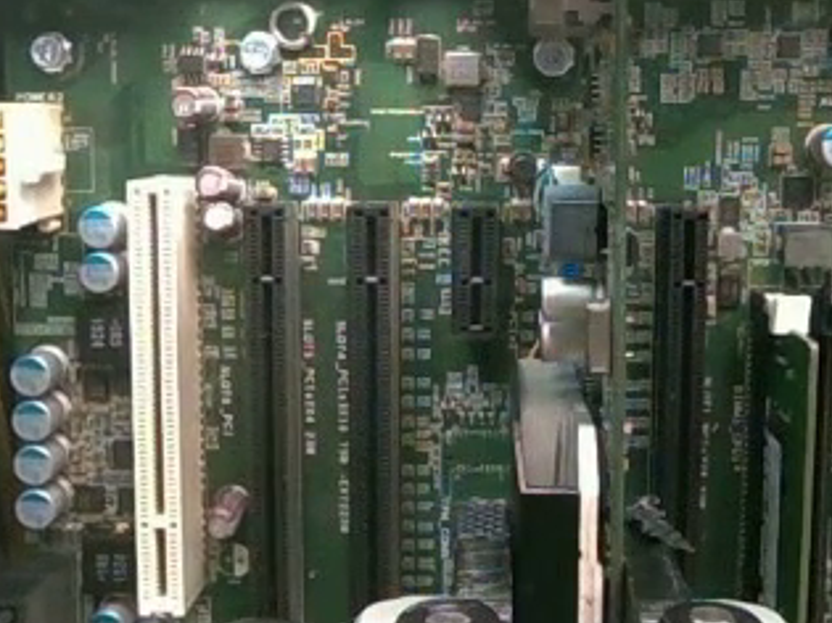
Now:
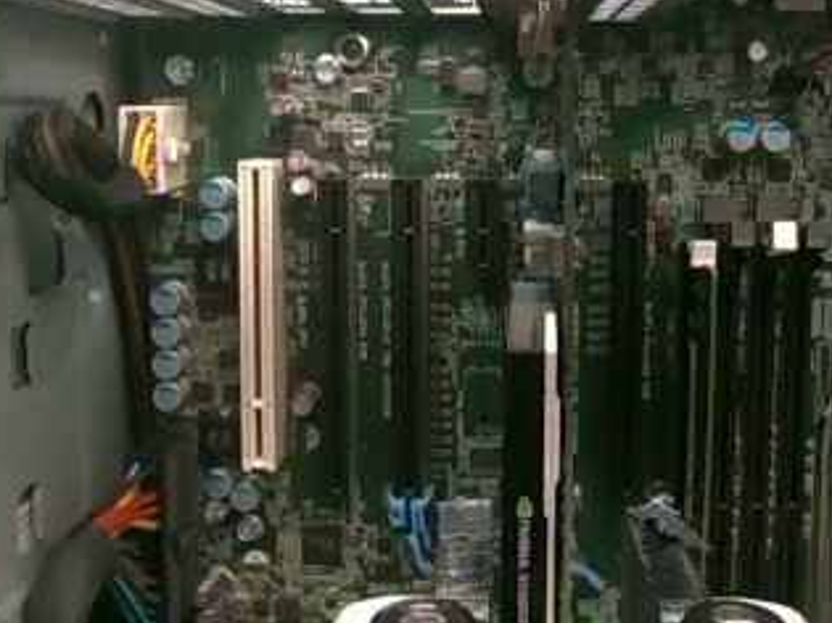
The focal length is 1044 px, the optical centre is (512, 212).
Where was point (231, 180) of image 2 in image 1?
[122, 208]
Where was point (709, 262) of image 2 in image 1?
[800, 325]
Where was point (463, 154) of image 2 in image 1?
[449, 170]
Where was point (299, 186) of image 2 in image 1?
[216, 215]
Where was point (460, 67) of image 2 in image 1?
[445, 48]
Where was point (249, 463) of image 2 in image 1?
[148, 604]
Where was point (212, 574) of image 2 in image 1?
out of view
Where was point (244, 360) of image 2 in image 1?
[139, 459]
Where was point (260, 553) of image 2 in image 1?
out of view
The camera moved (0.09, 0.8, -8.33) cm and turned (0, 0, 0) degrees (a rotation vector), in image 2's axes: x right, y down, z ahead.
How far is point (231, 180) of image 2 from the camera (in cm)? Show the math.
Match in image 1: (122, 208)
Lens distortion: small
Corrected for the turn = (122, 208) rotated by (0, 0, 0) degrees = (122, 208)
Parallax in x = 122 - 231 = -109 px
Pixels from centre = 122 - 512 = -390 px
Depth = (focal length * move right - pixels from centre * move ahead) / parallax = (1044 * 0.09 - (-390) * (-8.33)) / (-109) = (93.96 - 3248.7) / (-109) = -3154.74 / (-109) = 28.9 cm
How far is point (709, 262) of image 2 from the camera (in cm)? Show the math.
Match in image 1: (800, 325)
Lens distortion: small
Corrected for the turn = (800, 325) rotated by (0, 0, 0) degrees = (800, 325)
Parallax in x = 800 - 709 = 91 px
Pixels from centre = 800 - 512 = 288 px
Depth = (focal length * move right - pixels from centre * move ahead) / parallax = (1044 * 0.09 - 288 * (-8.33)) / 91 = (93.96 - (-2399.04)) / 91 = 2493 / 91 = 27.4 cm
